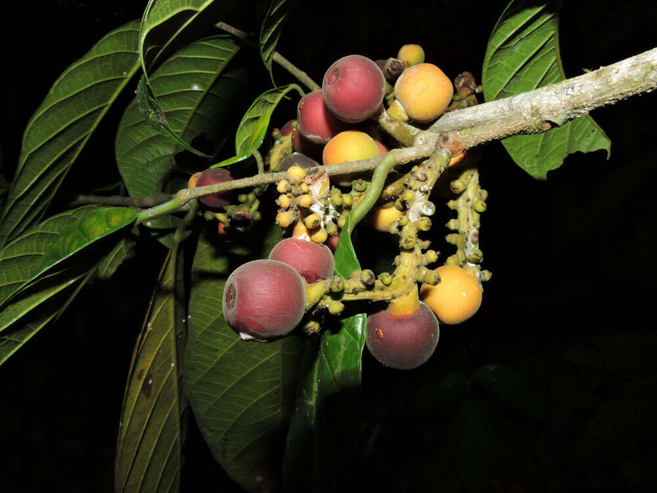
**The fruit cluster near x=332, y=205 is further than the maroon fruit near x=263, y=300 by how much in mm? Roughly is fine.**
about 21 mm

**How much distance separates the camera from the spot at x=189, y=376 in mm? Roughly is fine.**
about 228 mm

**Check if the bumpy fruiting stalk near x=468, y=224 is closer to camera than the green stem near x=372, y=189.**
no

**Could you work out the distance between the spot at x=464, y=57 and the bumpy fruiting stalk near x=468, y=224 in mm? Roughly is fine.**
about 90 mm

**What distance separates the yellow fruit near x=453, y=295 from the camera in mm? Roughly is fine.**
about 151 mm

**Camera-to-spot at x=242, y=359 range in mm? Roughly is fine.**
about 229 mm

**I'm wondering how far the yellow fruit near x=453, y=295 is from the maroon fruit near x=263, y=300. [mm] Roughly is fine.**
about 52 mm

